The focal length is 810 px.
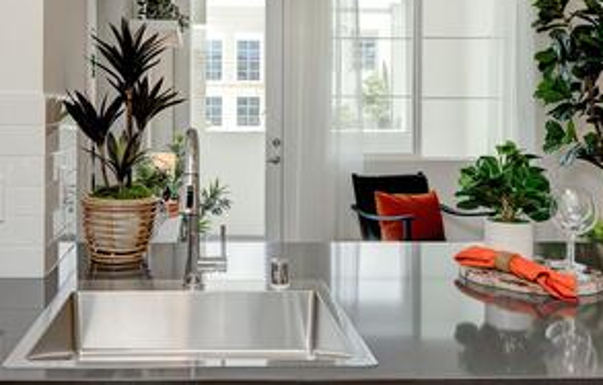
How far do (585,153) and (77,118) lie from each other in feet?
14.6

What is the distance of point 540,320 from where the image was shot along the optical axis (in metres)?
1.47

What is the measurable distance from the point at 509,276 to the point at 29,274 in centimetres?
101

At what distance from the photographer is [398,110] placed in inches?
234

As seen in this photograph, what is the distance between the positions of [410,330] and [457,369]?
0.20 m

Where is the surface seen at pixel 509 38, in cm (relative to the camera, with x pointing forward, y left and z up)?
(589, -146, 110)

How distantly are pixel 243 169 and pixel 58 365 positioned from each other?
4.66 meters

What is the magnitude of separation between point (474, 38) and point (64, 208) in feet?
15.0

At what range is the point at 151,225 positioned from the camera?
191 cm

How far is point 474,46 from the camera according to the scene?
6.00 meters

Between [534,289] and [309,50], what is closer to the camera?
[534,289]

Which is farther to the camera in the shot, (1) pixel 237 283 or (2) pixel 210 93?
(2) pixel 210 93

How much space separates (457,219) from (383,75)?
1150mm

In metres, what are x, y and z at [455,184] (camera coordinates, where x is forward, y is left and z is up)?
(6.00, -1.10, 0.07)

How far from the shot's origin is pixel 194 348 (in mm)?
1647

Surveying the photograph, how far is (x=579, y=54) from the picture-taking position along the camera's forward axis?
549 cm

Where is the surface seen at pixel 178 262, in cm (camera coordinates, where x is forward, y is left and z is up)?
(193, 30, -17)

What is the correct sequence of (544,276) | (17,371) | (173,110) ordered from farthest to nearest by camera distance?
(173,110), (544,276), (17,371)

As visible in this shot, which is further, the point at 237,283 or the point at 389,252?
the point at 389,252

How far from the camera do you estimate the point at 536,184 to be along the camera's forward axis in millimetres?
2013

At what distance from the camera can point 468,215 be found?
16.8 feet

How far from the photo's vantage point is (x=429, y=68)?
594 cm

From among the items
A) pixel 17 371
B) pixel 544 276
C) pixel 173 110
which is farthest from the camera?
pixel 173 110
